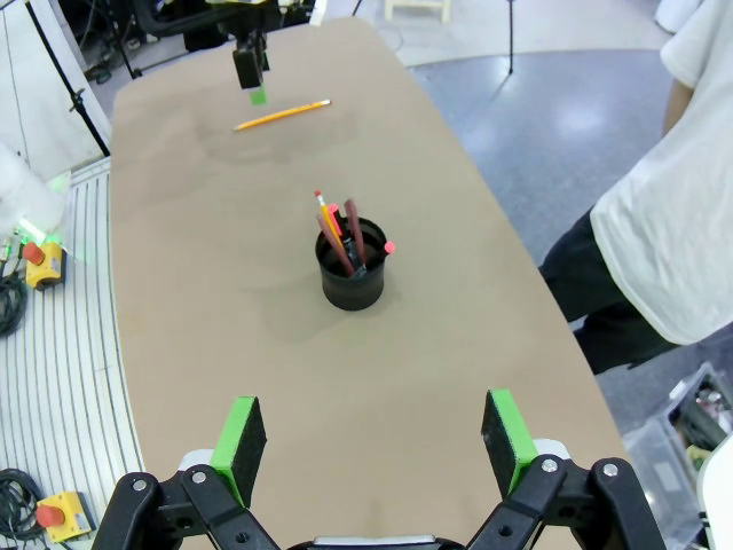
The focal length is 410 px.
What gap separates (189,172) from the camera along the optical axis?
2.104 ft

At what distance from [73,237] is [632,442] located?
1.75 metres

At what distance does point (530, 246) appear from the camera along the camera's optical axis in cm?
166.8

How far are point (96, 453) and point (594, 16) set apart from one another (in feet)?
13.39

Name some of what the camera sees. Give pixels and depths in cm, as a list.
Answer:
- holder (353, 267): 49.3 cm
- pencil (283, 112): 68.9 cm

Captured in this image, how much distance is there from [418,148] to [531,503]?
25.41 inches

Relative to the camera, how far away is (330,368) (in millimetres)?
511

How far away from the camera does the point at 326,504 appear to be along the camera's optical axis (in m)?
0.44

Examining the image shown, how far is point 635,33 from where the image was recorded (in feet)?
8.44

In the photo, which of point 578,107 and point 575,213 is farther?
point 578,107

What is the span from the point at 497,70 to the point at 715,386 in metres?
2.04

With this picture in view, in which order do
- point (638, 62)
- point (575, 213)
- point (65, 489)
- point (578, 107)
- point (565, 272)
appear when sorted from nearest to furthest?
point (65, 489), point (565, 272), point (575, 213), point (578, 107), point (638, 62)

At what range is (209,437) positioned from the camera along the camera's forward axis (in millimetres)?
471

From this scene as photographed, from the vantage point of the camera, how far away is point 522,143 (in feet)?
6.29

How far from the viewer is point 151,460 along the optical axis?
0.45 meters

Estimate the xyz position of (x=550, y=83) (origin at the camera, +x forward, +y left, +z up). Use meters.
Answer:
(2.151, -1.118, 1.240)

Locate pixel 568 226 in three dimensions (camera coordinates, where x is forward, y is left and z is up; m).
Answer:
(1.717, -0.913, 0.274)
